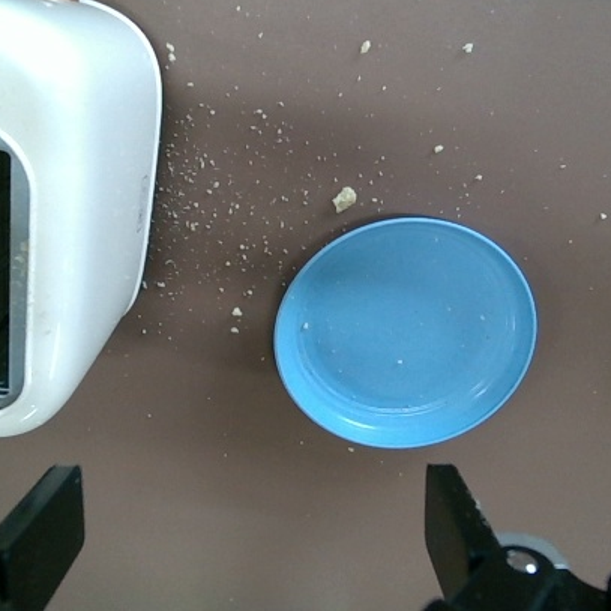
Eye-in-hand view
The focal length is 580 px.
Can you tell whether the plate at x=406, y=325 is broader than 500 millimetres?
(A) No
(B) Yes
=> A
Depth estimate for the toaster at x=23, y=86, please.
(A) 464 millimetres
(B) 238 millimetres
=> B
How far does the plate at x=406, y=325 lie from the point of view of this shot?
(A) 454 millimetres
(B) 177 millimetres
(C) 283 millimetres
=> A
